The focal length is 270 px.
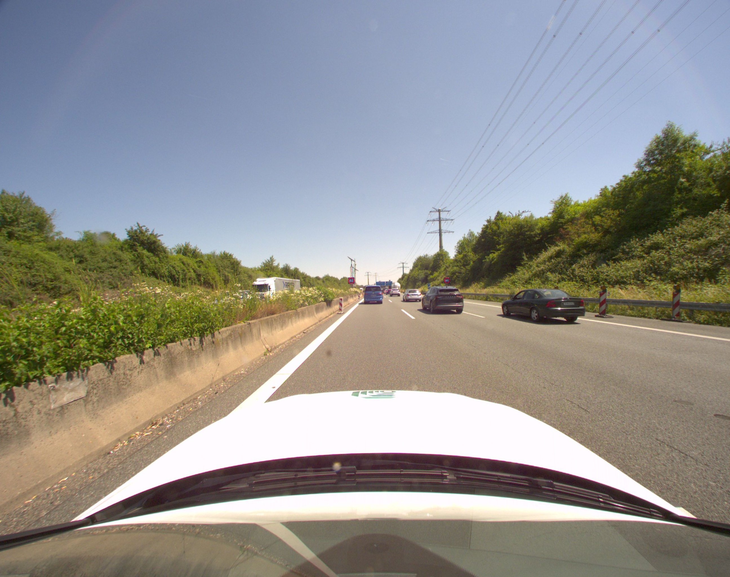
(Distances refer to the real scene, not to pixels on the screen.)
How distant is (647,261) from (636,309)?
685 cm

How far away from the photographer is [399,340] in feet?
26.1

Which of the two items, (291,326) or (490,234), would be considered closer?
(291,326)

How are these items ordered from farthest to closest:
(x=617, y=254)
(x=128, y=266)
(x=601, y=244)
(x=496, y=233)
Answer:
(x=496, y=233) → (x=128, y=266) → (x=601, y=244) → (x=617, y=254)

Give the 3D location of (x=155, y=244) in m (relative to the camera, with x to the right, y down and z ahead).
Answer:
(-27.89, -5.41, 35.47)

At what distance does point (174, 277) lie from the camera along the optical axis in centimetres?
3621

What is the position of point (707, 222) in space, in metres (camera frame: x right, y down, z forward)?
(20.54, -3.86, 16.62)

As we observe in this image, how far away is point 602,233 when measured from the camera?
26.3 metres

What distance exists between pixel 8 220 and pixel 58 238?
831 cm

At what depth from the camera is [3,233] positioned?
890 inches

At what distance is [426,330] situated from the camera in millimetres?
9804

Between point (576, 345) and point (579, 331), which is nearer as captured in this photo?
point (576, 345)

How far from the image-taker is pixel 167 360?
3.64 m

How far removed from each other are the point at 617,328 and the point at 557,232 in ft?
101

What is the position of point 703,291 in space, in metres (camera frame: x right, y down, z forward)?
(16.53, 0.22, 13.57)

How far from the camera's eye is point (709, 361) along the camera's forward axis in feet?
17.4

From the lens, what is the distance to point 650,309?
42.2 feet

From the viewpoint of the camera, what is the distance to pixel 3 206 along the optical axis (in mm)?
23226

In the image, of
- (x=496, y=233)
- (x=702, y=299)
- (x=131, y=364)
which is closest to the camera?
(x=131, y=364)

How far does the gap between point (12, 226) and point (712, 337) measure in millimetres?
43130

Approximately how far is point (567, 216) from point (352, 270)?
1245 inches

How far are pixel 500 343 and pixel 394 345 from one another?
9.19ft
